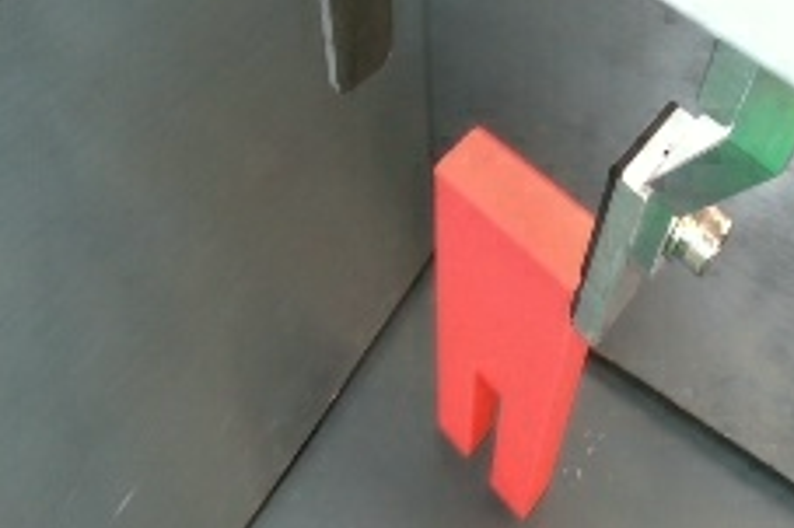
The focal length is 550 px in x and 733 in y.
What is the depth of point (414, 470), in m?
0.303
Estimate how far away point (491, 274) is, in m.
0.201
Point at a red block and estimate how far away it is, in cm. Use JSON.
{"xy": [512, 243], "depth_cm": 18.3}
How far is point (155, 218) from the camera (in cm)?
26.1
